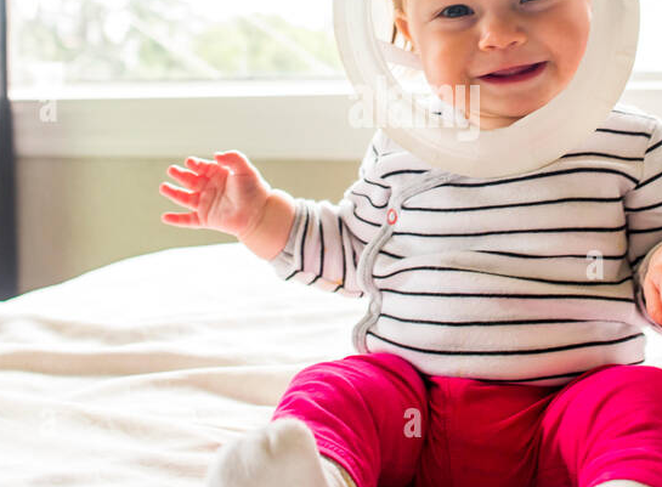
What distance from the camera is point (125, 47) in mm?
2561

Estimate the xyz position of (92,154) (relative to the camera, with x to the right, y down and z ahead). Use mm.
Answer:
(-577, -221, 2376)

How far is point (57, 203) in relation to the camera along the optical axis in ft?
8.08

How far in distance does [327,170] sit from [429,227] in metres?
1.27

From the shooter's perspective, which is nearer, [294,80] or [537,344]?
[537,344]

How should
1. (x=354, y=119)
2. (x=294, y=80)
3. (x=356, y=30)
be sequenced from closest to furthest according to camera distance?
(x=356, y=30) → (x=354, y=119) → (x=294, y=80)

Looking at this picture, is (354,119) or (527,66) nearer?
(527,66)

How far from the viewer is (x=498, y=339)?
79 centimetres

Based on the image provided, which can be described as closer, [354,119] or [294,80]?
[354,119]

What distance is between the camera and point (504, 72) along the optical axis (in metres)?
0.74

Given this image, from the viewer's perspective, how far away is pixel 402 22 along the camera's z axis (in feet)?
2.75

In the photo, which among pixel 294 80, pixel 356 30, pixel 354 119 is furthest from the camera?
pixel 294 80

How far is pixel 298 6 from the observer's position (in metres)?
2.35

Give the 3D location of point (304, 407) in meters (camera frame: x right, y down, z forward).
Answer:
(-0.02, 0.12, 0.72)

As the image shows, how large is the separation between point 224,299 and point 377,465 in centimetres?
71

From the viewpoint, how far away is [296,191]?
2.14 m

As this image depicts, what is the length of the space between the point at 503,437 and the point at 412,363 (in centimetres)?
12

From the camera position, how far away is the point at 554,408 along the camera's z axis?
29.3 inches

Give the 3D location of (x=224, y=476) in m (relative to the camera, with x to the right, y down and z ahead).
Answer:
(-0.06, 0.13, 0.58)

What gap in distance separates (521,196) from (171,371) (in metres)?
0.45

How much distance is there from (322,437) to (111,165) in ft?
5.95

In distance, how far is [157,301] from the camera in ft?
4.48

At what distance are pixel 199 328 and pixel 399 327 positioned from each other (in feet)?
1.43
